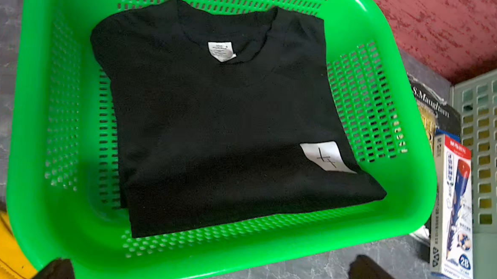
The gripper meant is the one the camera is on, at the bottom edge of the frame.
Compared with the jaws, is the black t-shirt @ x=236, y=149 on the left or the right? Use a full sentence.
Relative to the end effector, the black t-shirt falls on the right.

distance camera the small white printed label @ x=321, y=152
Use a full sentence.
The range from the camera to the small white printed label @ x=321, y=152 is 13.2 inches.

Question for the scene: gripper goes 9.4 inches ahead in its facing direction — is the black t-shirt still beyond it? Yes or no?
no

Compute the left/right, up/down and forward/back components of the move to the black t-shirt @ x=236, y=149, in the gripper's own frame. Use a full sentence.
Move 1.1 inches to the right, 3.4 inches down and 7.5 inches forward.

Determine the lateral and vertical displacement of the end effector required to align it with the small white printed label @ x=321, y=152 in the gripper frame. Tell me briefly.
Go 5.2 inches to the right and 4.2 inches down.

